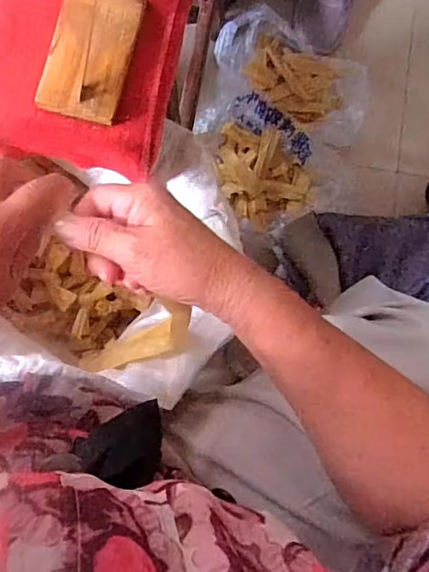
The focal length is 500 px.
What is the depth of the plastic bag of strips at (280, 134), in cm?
80.5
